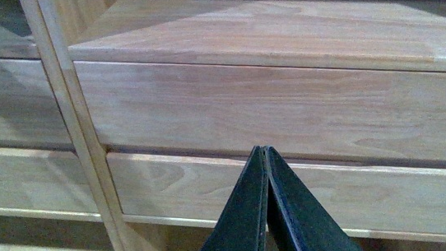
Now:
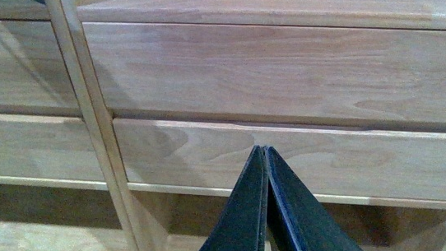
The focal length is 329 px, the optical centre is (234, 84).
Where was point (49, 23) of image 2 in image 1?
[40, 61]
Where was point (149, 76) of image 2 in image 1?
[143, 113]
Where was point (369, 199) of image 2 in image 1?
[369, 232]
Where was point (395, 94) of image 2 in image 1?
[396, 133]
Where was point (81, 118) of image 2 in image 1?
[73, 152]
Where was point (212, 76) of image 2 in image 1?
[208, 114]
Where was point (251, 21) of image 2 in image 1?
[248, 63]
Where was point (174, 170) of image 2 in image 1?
[169, 203]
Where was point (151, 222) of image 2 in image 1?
[147, 248]
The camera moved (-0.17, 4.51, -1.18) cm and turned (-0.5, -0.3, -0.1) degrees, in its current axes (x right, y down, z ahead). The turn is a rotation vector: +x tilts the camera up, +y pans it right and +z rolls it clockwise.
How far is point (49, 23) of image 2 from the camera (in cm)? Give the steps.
Same point in image 1: (40, 61)
Lens distortion: small
With the camera's turn undone = (40, 61) rotated by (0.5, 0.3, 0.1) degrees = (42, 58)
Shift in y = 58 - 23 = 35 px
Pixels from centre = 58 - 84 = -26 px
Depth = (focal length * move down - pixels from centre * move ahead) / shift = (329 * 4.51 - (-26) * (-1.18)) / 35 = (1483.79 - 30.68) / 35 = 1453.11 / 35 = 41.5 cm
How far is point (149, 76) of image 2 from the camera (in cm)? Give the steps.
Same point in image 1: (143, 113)
Lens distortion: small
With the camera's turn undone = (143, 113) rotated by (0.5, 0.3, 0.1) degrees = (145, 110)
Shift in y = 110 - 76 = 34 px
Pixels from centre = 110 - 84 = 26 px
Depth = (focal length * move down - pixels from centre * move ahead) / shift = (329 * 4.51 - 26 * (-1.18)) / 34 = (1483.79 - (-30.68)) / 34 = 1514.47 / 34 = 44.5 cm
